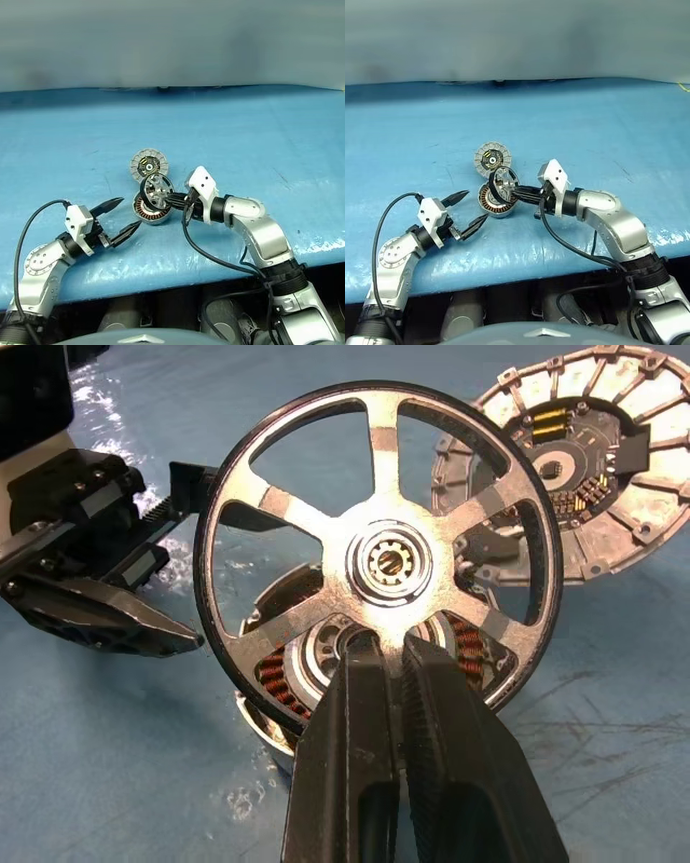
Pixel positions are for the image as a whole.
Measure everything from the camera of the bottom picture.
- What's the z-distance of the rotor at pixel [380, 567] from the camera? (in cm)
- 10.0 cm.
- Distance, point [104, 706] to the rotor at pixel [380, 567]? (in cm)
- Just about 15.9 cm.
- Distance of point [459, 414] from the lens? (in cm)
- Approximately 10.0 cm.
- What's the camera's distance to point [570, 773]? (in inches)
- The camera is 5.5 in from point [570, 773].
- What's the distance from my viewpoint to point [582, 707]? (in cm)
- 15.2 cm, roughly.
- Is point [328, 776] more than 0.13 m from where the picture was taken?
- No.
